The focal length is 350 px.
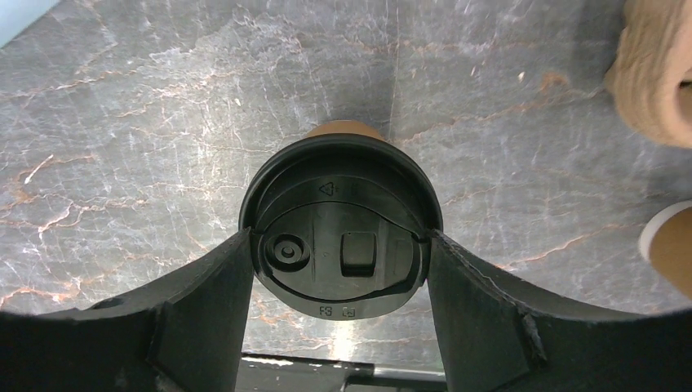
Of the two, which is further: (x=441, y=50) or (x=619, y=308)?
(x=619, y=308)

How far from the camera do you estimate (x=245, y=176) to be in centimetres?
25.7

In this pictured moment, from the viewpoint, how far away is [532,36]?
225 millimetres

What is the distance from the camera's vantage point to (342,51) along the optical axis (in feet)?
0.743

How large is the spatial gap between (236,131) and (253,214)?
11.5 centimetres

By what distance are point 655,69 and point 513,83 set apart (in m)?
0.077

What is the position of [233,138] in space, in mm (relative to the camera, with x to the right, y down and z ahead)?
(-77, -41, 246)

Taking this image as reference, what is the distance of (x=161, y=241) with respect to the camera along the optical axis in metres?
0.277

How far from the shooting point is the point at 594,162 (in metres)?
0.259

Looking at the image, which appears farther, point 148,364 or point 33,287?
point 33,287

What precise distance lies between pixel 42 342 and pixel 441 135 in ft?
0.784

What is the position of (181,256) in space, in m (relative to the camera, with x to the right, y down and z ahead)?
(-0.131, 0.048, 0.282)

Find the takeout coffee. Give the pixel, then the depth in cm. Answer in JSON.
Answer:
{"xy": [341, 246], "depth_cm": 14.4}

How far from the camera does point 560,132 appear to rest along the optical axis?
9.82 inches

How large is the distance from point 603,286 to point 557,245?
6.5 centimetres

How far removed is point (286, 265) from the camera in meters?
0.147

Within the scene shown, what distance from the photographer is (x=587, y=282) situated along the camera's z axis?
0.985 feet

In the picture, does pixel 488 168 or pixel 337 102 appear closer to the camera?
pixel 337 102
